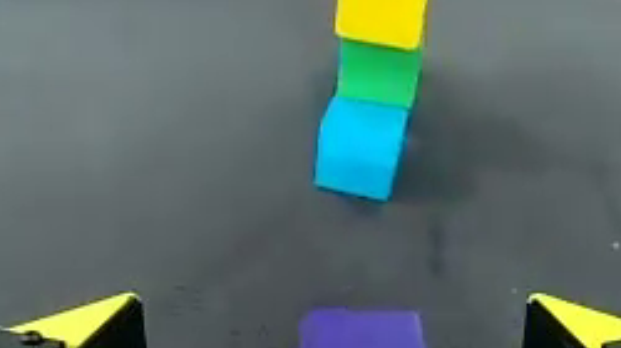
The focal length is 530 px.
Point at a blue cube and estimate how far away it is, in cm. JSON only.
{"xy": [363, 135], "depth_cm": 19.3}
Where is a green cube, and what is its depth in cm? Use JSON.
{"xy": [373, 73], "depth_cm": 19.7}
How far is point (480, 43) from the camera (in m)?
0.331
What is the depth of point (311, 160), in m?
0.222
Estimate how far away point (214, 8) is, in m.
0.342
